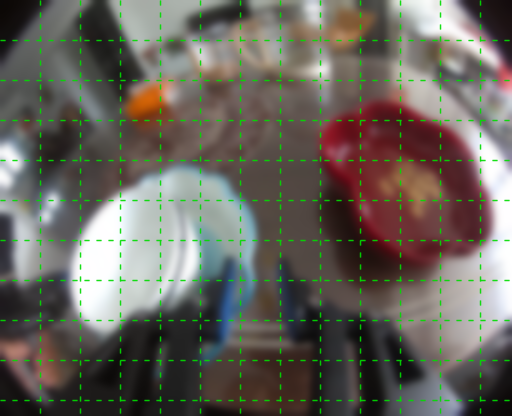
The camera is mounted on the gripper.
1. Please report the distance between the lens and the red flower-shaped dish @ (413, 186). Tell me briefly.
13.8 cm.
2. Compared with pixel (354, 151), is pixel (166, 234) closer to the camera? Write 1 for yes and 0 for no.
1
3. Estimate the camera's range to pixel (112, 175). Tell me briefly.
Somewhere near 31.8 cm.
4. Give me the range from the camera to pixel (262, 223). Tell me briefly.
Roughly 18.3 cm.
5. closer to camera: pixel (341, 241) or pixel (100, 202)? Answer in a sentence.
It looks like pixel (341, 241) is nearer.
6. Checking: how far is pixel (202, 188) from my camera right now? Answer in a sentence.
I'd say 16.3 cm.
